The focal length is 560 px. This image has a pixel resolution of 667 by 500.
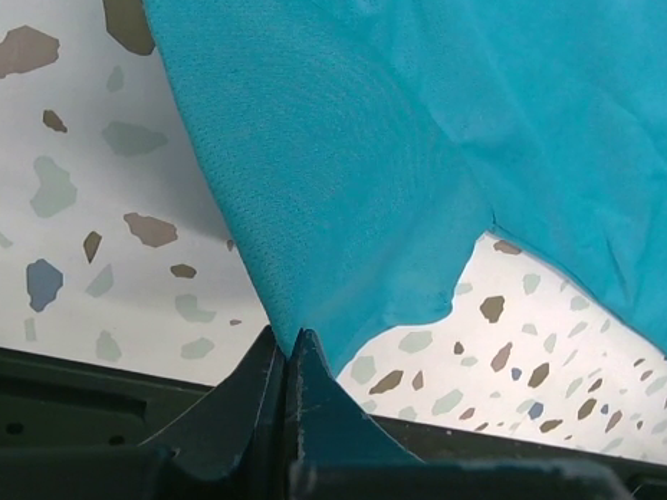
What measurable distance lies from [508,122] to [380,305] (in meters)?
0.097

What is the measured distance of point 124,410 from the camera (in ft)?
0.769

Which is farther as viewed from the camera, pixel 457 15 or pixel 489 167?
pixel 489 167

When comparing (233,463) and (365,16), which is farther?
(365,16)

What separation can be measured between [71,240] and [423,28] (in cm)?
15.2

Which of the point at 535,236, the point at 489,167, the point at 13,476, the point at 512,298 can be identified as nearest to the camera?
the point at 13,476

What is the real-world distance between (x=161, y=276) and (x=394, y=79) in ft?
0.392

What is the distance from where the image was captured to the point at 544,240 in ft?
0.934

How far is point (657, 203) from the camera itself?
311mm

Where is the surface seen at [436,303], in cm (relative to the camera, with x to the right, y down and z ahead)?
(4.9, 2.6, 27.0)

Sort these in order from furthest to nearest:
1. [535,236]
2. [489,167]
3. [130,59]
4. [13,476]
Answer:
1. [535,236]
2. [489,167]
3. [130,59]
4. [13,476]

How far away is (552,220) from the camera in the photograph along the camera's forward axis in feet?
0.923

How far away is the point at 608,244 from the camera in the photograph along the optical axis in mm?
309

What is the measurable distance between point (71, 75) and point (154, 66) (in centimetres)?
2.6

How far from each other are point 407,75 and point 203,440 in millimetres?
178

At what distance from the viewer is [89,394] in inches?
8.94

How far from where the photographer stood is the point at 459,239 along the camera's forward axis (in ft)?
0.847

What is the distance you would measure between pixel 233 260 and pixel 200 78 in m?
0.076

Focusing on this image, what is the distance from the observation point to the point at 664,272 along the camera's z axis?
0.342 m

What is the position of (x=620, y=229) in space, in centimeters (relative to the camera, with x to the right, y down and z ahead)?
(15.6, -1.1, 30.6)

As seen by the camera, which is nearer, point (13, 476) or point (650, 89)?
point (13, 476)

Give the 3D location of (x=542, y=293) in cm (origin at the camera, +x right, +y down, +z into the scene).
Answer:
(11.6, 2.4, 31.3)

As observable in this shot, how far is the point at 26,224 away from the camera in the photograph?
0.189m
